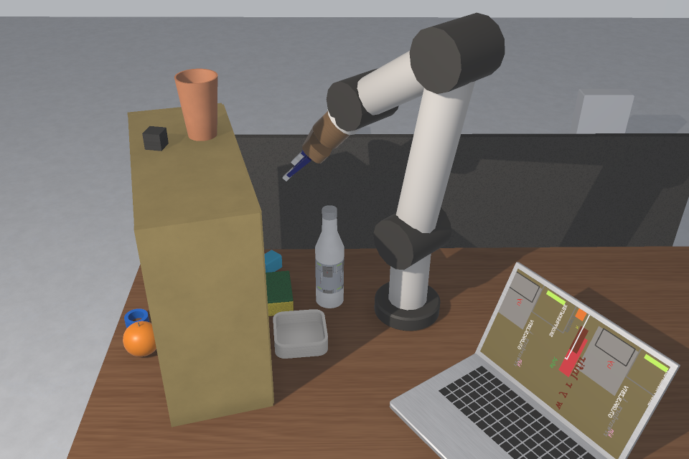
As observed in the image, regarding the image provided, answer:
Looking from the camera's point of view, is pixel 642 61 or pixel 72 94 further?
pixel 642 61

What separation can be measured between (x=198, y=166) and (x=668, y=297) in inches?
41.72

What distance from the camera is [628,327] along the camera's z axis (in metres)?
1.424

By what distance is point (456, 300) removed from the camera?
149.2cm

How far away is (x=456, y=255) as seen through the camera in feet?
5.362

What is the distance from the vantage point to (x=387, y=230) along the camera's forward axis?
1316 millimetres

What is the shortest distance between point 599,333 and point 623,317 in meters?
0.345

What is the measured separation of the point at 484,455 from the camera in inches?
44.69

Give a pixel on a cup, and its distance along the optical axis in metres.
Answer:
(199, 102), 1.163 metres

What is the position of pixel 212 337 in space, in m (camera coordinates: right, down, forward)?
(-0.215, 0.176, 1.111)

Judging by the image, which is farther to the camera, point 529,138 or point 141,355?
point 529,138

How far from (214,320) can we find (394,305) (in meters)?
0.452

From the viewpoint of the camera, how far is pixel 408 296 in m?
1.390

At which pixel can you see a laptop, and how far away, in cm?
(541,384), 122.7 cm

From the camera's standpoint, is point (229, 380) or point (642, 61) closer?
point (229, 380)

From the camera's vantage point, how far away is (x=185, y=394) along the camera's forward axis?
1.161m

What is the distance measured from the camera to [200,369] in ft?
3.744

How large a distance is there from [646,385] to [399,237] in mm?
490

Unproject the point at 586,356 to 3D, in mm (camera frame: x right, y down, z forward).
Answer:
(412, 216, 1164)
